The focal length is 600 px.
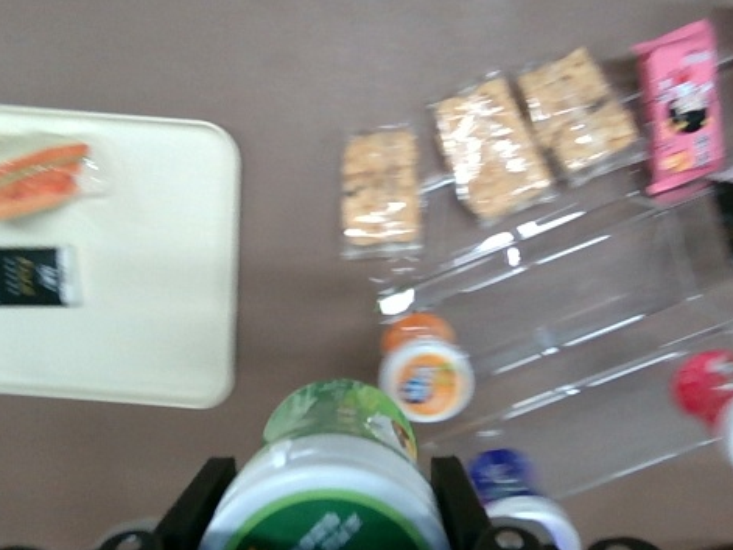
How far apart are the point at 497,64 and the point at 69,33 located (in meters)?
0.371

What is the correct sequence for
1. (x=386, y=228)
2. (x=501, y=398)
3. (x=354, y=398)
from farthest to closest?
(x=501, y=398)
(x=386, y=228)
(x=354, y=398)

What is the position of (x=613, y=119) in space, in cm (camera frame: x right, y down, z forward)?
(19.6, -12.4, 47.0)

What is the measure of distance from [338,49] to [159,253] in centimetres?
24.3

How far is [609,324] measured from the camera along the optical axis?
553 millimetres

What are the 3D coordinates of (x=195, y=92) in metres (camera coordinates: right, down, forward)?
(-0.150, -0.160, 0.525)

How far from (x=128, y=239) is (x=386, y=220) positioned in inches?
9.55

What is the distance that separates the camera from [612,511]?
0.591 metres

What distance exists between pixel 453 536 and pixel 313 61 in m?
0.471

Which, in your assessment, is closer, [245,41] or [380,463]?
[380,463]

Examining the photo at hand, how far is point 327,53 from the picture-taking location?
0.516 m

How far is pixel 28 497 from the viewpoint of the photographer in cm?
60.3

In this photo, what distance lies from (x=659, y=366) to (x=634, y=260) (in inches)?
4.16

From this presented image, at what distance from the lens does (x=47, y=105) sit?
530mm

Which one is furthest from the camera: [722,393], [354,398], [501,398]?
[501,398]

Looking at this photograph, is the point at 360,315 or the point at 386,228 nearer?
the point at 386,228

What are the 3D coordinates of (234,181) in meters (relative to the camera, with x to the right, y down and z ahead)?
(-0.118, -0.083, 0.537)

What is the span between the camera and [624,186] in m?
0.529

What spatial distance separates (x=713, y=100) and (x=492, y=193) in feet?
0.594

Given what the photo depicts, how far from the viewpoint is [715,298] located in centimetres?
54.5

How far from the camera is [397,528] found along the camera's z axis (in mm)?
118

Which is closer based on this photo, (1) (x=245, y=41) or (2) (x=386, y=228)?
(2) (x=386, y=228)

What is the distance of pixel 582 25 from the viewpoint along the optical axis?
507mm
